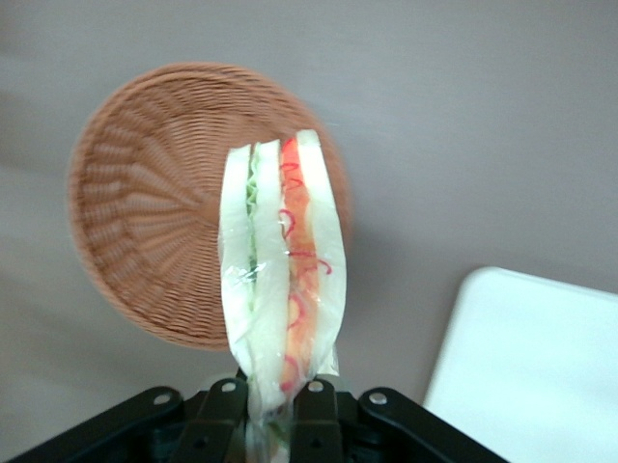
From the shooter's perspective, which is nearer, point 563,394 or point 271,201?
point 271,201

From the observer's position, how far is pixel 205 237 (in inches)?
16.76

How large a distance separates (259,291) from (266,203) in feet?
0.137

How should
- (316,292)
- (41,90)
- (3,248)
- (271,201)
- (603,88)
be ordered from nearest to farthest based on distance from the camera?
(316,292), (271,201), (603,88), (41,90), (3,248)

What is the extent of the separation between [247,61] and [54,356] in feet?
1.456

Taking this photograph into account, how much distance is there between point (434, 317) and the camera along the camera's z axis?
439mm

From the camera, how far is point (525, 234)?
1.356 feet

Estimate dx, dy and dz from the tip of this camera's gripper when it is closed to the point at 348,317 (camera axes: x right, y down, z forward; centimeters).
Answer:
(5.6, 4.5, 28.3)

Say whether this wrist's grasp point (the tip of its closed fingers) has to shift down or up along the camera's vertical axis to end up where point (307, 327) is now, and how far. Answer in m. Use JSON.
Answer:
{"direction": "up", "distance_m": 0.021}

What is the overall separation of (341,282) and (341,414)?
0.152 feet

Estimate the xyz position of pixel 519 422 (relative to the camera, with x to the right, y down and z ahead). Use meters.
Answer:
(0.253, 0.227, 0.455)

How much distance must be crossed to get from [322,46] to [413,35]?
3.73 inches

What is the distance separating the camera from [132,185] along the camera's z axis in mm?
422

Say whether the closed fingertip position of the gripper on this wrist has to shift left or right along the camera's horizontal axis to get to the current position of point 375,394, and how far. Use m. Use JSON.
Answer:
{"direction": "right", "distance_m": 0.031}

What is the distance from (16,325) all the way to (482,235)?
1.921 ft

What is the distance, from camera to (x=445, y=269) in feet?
1.401

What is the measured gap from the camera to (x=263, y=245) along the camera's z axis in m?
0.148

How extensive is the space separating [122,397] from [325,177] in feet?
1.563

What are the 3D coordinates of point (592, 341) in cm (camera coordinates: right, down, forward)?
(32.3, 12.2, 42.9)

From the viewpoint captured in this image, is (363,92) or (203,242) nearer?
(363,92)

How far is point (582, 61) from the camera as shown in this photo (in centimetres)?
37.6

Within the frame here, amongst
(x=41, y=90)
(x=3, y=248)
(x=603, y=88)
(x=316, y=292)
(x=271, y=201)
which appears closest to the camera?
(x=316, y=292)

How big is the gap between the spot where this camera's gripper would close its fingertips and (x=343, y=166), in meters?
0.284

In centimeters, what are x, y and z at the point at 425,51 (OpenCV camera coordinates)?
(11.7, -19.1, 38.4)

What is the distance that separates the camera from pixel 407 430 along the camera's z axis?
0.095m

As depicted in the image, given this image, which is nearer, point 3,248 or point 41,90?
point 41,90

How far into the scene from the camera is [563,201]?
1.325 feet
